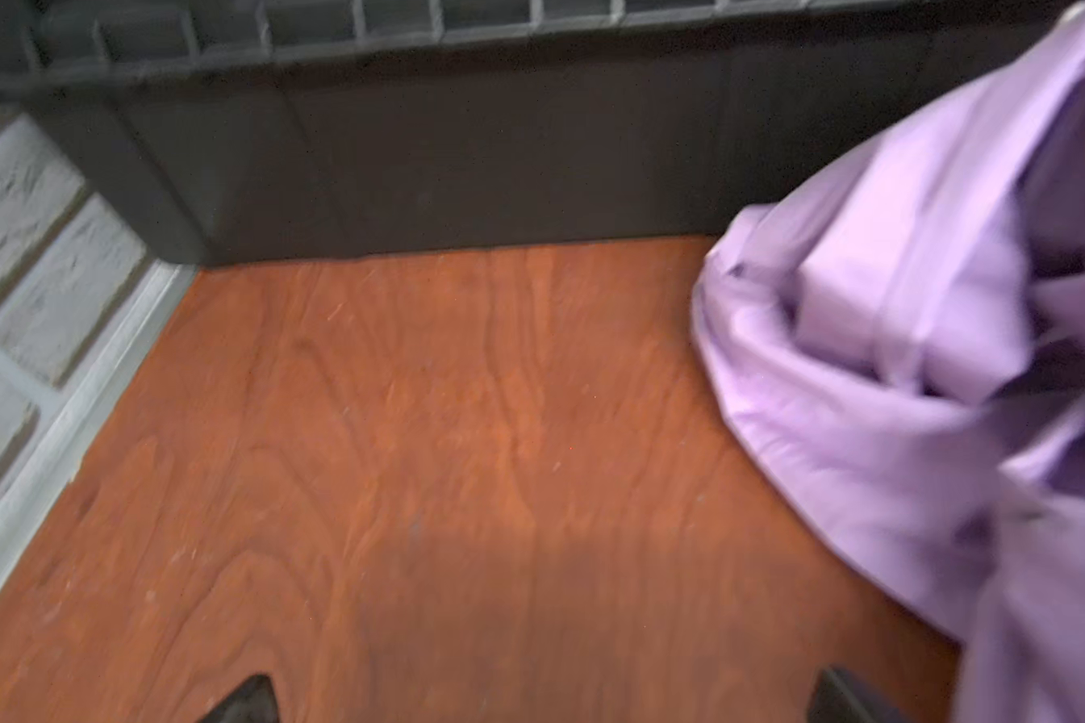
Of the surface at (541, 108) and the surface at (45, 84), the surface at (541, 108) is lower.
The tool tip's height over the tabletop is 7.0 centimeters.
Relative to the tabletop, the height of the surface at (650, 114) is 6.6 centimeters.
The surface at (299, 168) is 5.7 centimeters above the tabletop.
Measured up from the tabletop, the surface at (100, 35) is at 11.5 centimeters.
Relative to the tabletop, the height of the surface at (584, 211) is 2.2 centimeters.
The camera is 17.6 centimeters above the tabletop.
